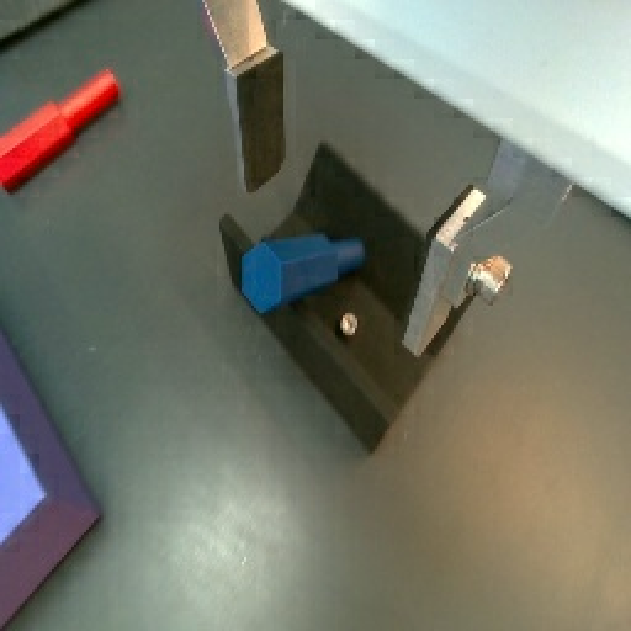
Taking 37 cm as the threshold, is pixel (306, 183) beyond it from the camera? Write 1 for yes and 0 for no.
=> 0
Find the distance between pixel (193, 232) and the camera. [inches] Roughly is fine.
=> Roughly 11 in from the viewpoint.
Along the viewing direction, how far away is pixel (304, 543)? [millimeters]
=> It's about 200 mm away.
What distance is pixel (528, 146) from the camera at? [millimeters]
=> Around 65 mm.
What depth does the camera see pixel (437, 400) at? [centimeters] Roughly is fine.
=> Roughly 23 cm.
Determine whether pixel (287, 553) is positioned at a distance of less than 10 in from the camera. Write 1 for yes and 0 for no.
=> 1
